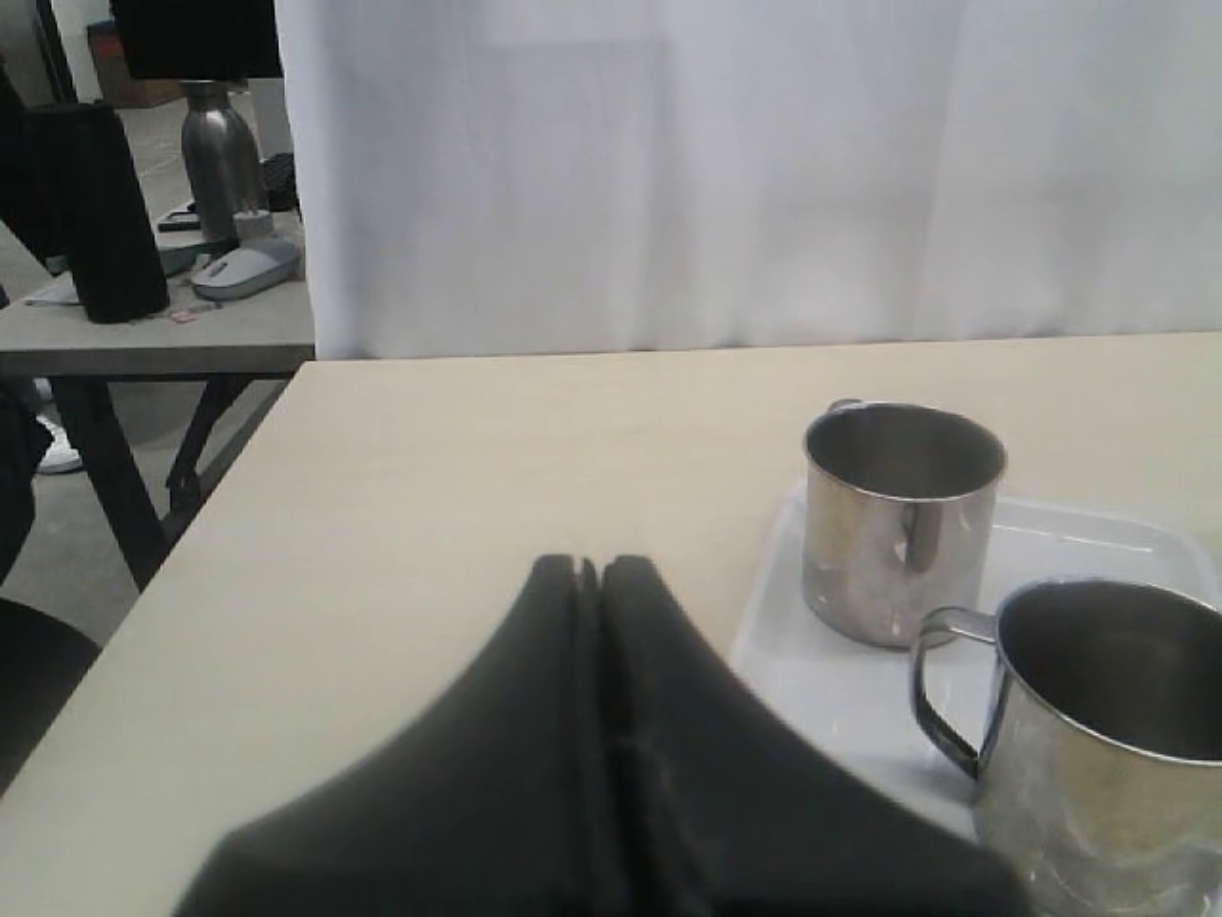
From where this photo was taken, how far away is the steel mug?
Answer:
39.0 cm
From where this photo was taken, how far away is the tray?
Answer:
40.7 cm
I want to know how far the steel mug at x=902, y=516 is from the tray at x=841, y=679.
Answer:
7.6 cm
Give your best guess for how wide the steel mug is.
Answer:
7.7 cm
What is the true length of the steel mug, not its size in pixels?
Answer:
11.1 cm
